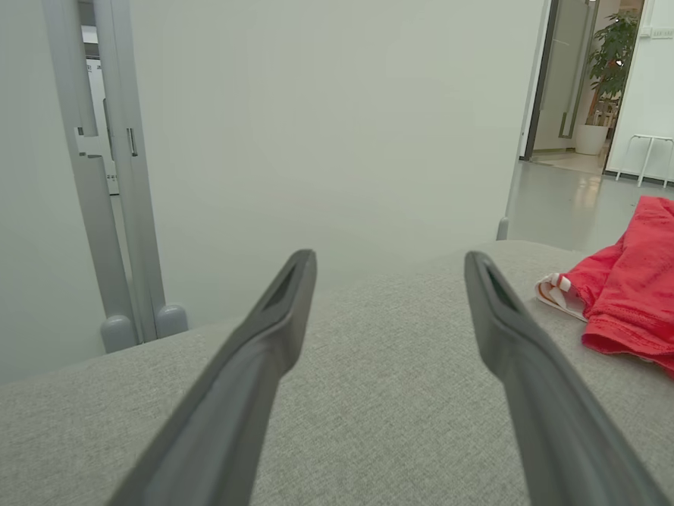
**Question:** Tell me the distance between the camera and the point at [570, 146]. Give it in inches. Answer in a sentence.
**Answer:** I'd estimate 156.5 inches.

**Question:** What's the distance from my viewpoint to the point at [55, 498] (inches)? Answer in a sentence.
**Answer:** The depth is 7.0 inches.

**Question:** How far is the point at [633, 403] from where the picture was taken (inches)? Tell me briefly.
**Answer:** Looks like 8.9 inches.

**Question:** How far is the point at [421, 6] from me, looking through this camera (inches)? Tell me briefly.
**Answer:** 26.8 inches or so.

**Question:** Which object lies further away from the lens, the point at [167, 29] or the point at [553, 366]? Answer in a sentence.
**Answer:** The point at [167, 29] lies farther out.

